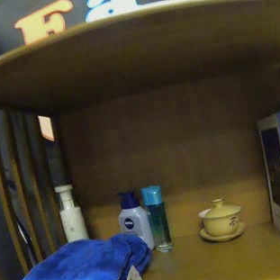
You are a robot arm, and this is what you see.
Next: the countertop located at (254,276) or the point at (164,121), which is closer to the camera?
Looking at the countertop located at (254,276) and the point at (164,121), what sits nearer the lens is the countertop located at (254,276).
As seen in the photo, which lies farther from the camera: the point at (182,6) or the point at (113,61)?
Of the pair the point at (182,6) and the point at (113,61), the one farther out is the point at (113,61).
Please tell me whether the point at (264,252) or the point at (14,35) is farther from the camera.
Between the point at (14,35) and the point at (264,252), the one that lies farther from the camera is the point at (14,35).
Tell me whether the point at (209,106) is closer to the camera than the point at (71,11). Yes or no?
Yes
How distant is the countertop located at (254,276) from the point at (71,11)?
The estimated distance from the countertop located at (254,276) to the point at (71,11) is 55.9 inches.
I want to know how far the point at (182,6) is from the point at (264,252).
Measured in 3D, the distance from the point at (182,6) to the point at (264,252) is 17.3 inches.
